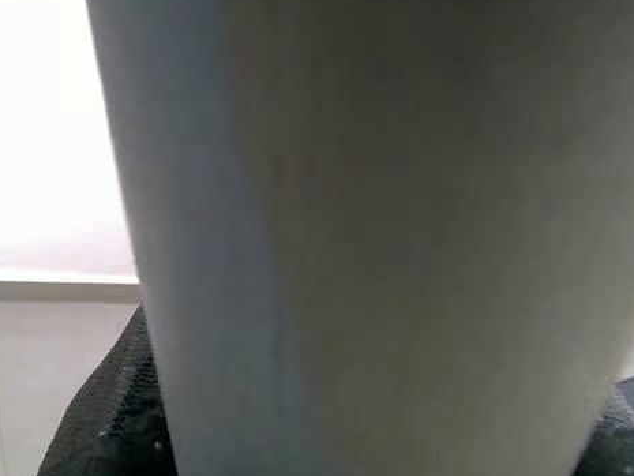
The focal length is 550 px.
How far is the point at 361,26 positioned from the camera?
0.039m

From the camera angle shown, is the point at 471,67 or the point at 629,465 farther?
the point at 629,465

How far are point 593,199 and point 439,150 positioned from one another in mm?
14

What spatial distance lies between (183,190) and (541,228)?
0.030m

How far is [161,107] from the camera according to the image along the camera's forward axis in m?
0.045

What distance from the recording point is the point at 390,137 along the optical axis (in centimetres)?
4.2

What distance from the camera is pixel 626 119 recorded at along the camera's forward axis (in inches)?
1.74

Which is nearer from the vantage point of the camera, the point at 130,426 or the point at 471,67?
the point at 471,67

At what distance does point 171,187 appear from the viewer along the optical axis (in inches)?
1.90

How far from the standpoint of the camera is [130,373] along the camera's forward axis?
2.55 inches

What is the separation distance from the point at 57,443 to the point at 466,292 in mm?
47

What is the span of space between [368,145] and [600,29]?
1.8cm

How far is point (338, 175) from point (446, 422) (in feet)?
0.093

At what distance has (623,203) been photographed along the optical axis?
48 millimetres

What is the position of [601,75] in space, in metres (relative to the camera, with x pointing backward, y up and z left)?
(-0.042, 0.012, -0.021)

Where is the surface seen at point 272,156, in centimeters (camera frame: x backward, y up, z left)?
(-4.3, 0.6, 0.4)

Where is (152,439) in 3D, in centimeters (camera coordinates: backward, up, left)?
(-6.1, -2.2, 1.8)

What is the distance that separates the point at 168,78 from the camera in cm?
4.3

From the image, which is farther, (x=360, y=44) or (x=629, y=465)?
(x=629, y=465)

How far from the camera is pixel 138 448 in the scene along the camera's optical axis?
0.060 m
